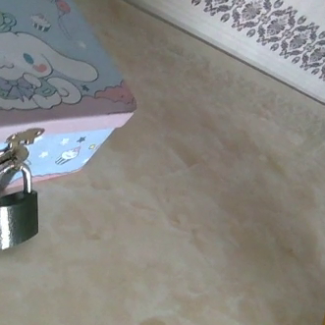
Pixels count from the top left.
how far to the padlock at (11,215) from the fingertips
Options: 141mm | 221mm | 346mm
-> 141mm
